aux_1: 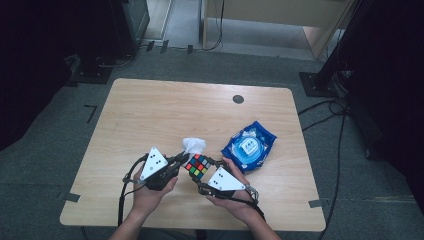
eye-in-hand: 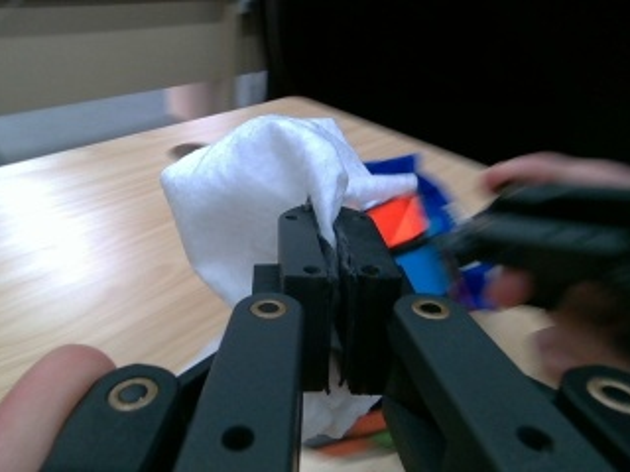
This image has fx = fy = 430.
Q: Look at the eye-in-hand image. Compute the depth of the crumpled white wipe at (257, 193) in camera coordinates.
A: About 0.126 meters
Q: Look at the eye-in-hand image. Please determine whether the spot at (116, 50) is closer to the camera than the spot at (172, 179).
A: Nope
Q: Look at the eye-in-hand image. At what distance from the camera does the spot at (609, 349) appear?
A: About 0.164 meters
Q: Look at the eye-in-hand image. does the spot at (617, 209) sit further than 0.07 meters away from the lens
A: Yep
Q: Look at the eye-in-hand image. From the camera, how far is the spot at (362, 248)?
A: About 0.090 meters
